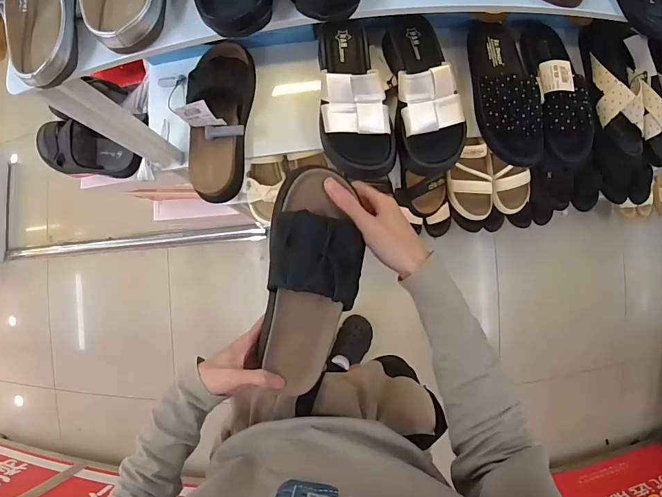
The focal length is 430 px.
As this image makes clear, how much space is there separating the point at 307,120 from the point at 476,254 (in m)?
1.016

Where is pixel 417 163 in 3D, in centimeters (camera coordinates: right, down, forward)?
(12.1, -11.4, 57.1)

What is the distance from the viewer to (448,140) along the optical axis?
556mm

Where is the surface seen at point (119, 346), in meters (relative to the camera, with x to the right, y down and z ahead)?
(-0.809, 0.390, 1.478)

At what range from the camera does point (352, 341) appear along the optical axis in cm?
138.1

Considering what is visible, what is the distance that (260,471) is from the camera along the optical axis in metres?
0.404

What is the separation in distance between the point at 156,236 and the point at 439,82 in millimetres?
1284

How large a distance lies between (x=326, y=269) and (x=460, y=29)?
0.483 metres

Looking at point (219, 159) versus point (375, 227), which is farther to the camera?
point (219, 159)

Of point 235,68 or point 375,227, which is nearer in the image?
point 375,227

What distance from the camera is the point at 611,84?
52.5 centimetres

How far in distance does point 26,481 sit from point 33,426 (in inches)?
19.39

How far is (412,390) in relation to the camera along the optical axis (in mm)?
592

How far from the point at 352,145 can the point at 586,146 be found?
0.370 meters

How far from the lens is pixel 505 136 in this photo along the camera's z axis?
552 millimetres

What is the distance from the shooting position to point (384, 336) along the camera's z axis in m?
1.427

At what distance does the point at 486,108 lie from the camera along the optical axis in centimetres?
56.1

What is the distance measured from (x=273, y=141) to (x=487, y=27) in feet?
1.287

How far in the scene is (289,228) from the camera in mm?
393

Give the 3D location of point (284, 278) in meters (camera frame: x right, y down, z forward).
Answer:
(-0.042, 0.028, 0.389)
